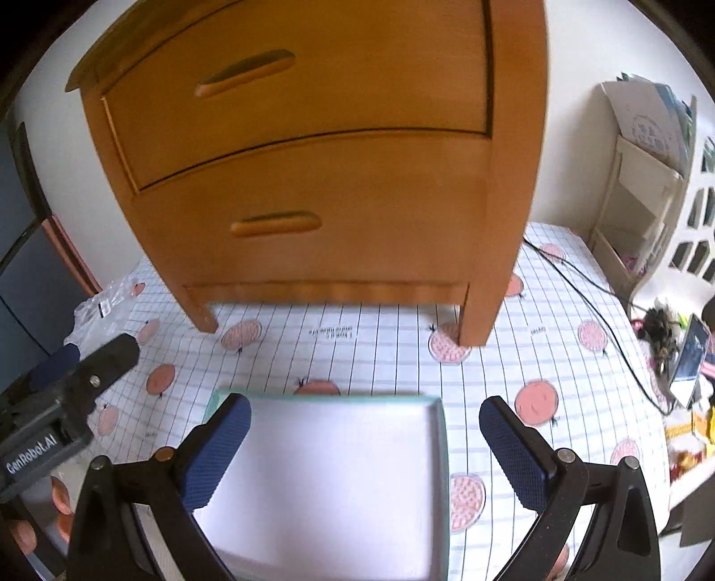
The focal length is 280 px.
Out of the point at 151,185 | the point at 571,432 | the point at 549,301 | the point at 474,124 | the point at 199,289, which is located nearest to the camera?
the point at 474,124

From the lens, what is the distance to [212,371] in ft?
1.249

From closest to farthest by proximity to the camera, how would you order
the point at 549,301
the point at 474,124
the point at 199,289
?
the point at 474,124 < the point at 199,289 < the point at 549,301

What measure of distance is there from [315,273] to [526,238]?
0.491 meters

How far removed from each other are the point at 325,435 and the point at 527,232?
58.9 centimetres

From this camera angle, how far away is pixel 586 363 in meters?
0.312

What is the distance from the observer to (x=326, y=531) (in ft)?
0.739

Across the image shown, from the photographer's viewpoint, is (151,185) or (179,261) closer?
(151,185)

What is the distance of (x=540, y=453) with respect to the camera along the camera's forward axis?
65 mm

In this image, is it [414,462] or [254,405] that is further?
[254,405]

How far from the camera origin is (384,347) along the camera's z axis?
38.1cm

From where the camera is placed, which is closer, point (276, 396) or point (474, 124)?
point (474, 124)

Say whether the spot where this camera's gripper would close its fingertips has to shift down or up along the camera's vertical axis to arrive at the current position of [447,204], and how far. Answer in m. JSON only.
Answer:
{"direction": "up", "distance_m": 0.129}

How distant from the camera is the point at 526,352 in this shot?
0.344 meters

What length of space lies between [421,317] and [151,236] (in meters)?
0.407

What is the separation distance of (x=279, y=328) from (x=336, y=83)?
0.353 meters

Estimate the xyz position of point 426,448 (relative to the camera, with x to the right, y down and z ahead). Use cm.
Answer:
(7.3, 15.1, 28.1)

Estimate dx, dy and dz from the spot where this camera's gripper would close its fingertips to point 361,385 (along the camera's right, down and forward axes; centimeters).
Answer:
(-0.2, 5.5, 21.7)

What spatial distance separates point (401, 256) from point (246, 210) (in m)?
0.158

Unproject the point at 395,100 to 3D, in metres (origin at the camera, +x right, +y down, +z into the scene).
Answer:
(0.025, -0.161, 0.160)

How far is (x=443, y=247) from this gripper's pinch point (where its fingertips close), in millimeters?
170

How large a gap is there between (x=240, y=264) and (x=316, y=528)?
1.013 feet

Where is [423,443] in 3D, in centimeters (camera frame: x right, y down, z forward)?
(7.0, 14.7, 28.4)

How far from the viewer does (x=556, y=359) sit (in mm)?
328

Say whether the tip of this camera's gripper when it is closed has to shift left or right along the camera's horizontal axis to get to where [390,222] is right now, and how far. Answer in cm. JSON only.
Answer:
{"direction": "right", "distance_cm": 2.4}

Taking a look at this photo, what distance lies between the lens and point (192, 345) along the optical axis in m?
0.417

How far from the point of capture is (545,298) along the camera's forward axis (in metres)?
0.404
